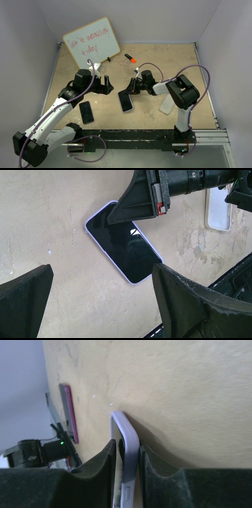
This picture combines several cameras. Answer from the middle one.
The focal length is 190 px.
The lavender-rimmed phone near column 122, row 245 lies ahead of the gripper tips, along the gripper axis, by 13.6cm.
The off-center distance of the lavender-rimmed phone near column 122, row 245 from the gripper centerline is 2.7cm right.
